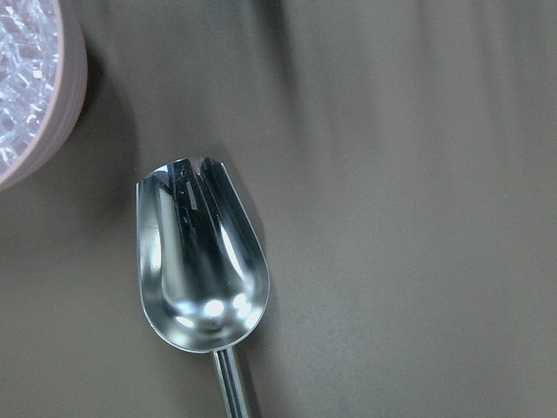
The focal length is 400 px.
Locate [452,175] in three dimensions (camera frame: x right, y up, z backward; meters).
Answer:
(0.139, 0.026, -0.323)

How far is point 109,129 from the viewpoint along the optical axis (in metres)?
0.327

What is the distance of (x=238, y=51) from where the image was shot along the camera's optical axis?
0.319 metres

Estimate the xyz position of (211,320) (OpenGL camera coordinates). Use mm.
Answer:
(-52, -87, -308)

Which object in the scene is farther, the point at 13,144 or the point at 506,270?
the point at 506,270

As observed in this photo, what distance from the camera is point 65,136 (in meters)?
0.275

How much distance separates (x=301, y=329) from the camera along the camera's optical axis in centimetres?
33.8

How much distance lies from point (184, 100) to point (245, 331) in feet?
0.610

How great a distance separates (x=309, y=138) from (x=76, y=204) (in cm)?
20.0

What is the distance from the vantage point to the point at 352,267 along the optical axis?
33.3 cm

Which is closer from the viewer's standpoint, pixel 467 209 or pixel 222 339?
pixel 222 339

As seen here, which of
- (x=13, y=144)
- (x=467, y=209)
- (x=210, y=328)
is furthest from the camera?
(x=467, y=209)

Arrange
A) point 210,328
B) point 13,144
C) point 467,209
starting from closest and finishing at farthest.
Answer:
point 13,144, point 210,328, point 467,209

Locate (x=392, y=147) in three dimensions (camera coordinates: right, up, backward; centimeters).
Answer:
(9.1, 4.8, -32.3)

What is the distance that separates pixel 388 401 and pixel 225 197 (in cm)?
22.1

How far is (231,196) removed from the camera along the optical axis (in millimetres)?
309

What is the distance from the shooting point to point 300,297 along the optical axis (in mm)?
336

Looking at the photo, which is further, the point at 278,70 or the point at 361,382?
the point at 361,382

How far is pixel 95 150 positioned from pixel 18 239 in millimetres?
101

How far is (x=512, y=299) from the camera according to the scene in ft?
1.088

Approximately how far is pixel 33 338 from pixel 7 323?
2.6 centimetres

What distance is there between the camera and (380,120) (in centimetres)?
32.1

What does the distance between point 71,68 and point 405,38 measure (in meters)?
0.240
